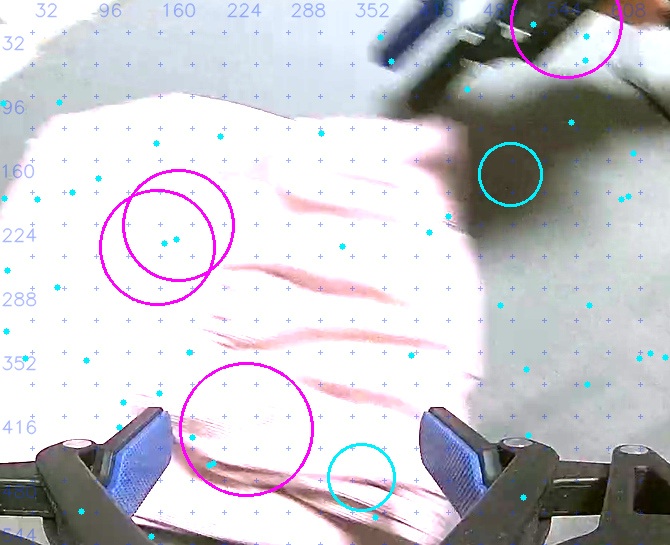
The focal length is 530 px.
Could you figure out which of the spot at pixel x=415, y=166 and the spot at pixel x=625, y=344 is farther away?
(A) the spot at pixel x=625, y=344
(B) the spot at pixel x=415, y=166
B
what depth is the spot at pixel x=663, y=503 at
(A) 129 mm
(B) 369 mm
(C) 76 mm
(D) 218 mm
C
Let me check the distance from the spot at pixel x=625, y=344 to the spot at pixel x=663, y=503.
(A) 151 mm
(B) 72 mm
A
